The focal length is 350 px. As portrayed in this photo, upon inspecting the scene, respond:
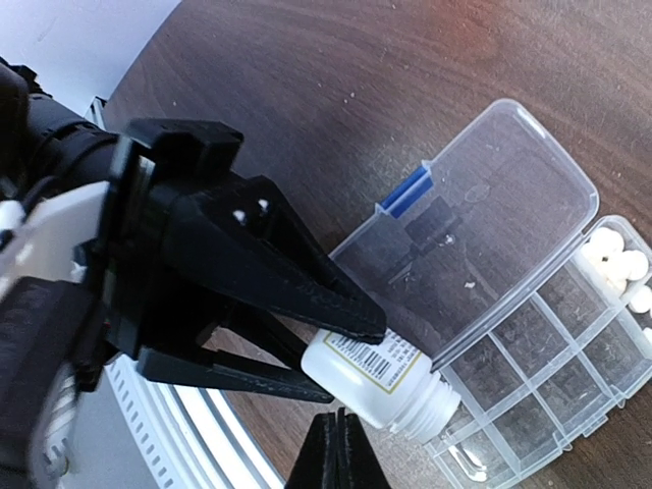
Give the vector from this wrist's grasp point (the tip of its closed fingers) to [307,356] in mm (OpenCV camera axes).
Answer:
(-10, -14, 27)

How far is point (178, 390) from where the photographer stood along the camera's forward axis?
22.2 centimetres

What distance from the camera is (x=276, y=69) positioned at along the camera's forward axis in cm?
24.0

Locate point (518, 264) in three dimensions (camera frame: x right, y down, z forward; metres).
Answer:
(0.085, 0.010, 0.141)

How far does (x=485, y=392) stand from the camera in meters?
0.135

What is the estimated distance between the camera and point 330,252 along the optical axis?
0.188 metres

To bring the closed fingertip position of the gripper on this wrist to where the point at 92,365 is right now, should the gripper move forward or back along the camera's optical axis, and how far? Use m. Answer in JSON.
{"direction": "back", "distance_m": 0.032}

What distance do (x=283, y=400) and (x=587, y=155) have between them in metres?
0.207

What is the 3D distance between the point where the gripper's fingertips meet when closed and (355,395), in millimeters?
19

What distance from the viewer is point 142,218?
0.298 feet

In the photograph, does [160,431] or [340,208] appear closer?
[340,208]

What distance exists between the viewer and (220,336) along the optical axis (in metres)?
0.212

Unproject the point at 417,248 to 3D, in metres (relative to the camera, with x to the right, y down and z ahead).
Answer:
(0.042, 0.003, 0.165)

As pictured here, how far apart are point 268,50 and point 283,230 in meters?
0.195

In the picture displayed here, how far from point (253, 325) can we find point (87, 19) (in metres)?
0.522

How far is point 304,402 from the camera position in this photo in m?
0.177

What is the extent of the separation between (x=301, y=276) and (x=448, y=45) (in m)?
0.168

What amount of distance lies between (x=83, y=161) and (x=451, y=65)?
192 millimetres

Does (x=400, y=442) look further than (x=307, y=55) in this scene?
No

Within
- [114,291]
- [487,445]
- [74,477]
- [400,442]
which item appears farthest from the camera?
[74,477]

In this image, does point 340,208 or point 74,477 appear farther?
point 74,477

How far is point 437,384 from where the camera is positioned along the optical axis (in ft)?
0.361

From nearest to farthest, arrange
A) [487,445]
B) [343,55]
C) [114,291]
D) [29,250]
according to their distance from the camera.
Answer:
[29,250], [114,291], [487,445], [343,55]

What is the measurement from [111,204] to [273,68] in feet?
0.637

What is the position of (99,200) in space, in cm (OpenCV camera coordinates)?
(-7.2, -1.3, 9.1)

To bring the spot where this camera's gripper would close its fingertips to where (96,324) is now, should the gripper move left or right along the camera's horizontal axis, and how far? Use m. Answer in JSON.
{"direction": "left", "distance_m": 0.055}

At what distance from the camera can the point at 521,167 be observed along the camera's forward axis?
0.484 feet
